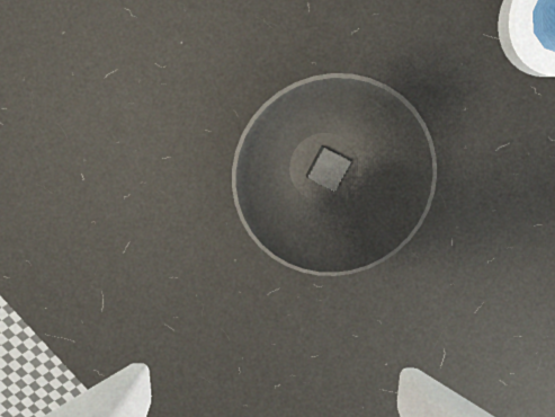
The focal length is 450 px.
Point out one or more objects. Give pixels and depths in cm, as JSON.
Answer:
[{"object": "bowl", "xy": [366, 189], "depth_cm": 40.0}, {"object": "block", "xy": [328, 168], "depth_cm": 38.0}]

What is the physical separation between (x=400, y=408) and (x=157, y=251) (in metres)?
0.333

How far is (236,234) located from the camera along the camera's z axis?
1.361 ft

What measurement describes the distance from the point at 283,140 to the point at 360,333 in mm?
203

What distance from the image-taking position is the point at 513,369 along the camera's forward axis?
1.493 feet

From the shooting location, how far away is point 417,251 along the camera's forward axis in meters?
0.422

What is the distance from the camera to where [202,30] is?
37.2cm

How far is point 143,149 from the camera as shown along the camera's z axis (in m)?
0.394

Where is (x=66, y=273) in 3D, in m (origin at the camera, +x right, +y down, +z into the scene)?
(-0.200, 0.062, 0.421)

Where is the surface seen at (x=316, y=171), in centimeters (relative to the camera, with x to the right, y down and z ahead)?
(3.3, -3.0, 38.0)

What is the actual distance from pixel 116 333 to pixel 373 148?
0.300 m

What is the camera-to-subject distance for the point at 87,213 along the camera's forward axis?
407mm

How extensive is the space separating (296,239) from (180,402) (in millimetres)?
222

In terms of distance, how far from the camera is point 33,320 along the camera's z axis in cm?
43.2

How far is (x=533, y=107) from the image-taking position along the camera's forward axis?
0.393 metres
